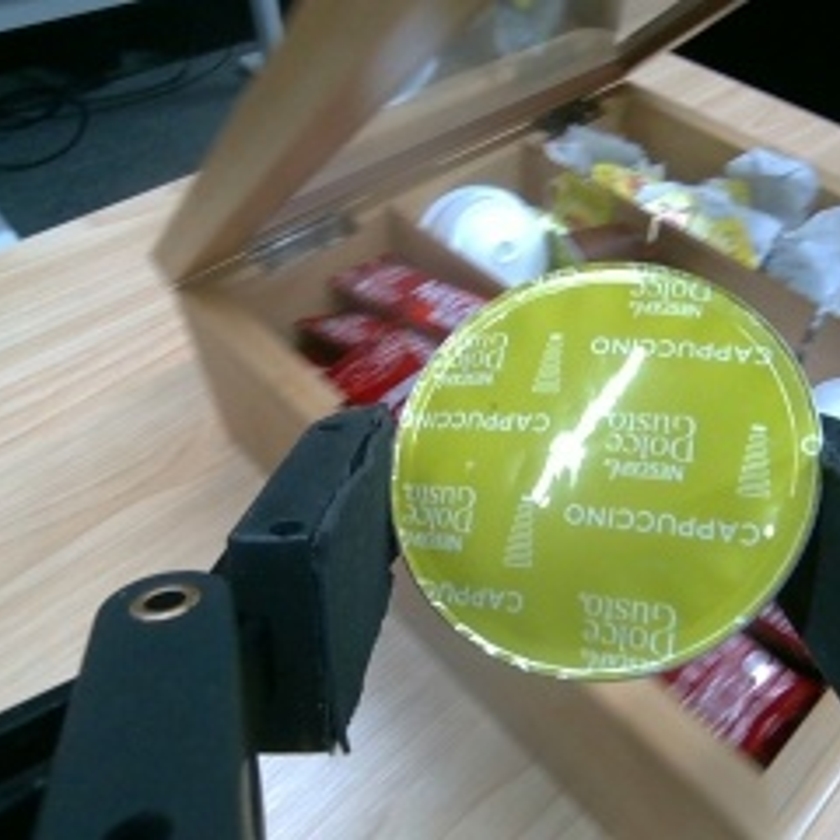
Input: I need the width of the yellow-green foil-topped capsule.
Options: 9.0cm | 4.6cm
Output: 4.6cm
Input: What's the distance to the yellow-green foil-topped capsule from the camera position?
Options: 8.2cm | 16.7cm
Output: 8.2cm
